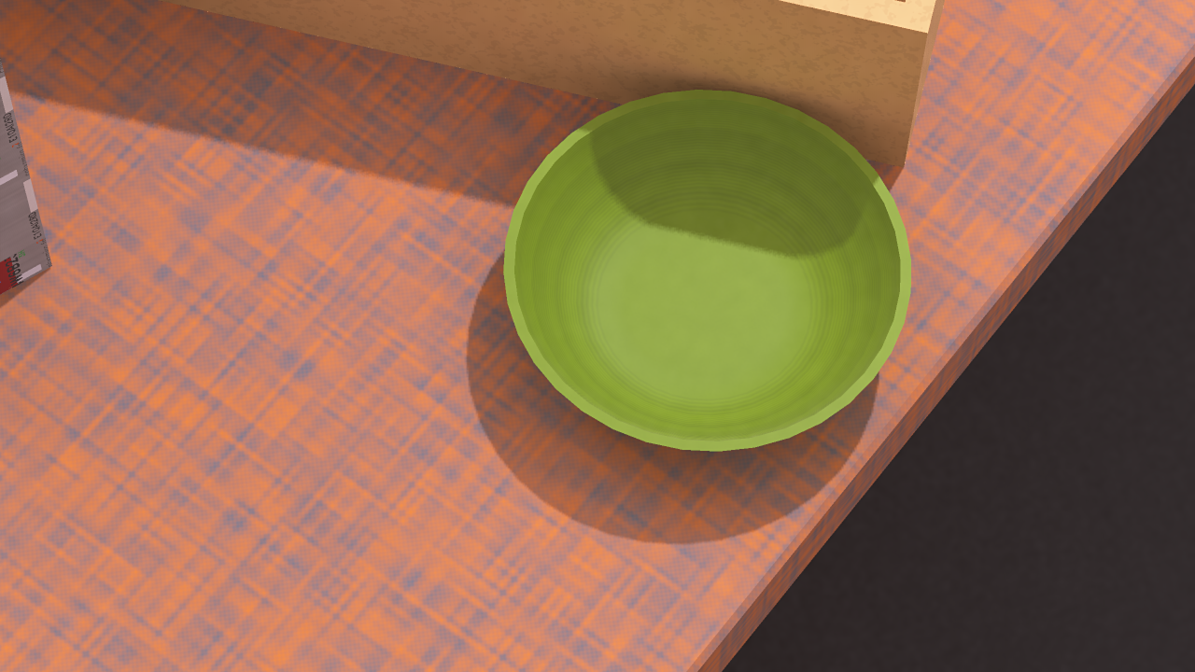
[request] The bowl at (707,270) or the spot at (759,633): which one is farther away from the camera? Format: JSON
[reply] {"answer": "spot at (759,633)"}
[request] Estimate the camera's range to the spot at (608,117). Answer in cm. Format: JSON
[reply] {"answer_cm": 106.6}
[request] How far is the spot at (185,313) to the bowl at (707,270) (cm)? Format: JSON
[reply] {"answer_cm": 14.8}
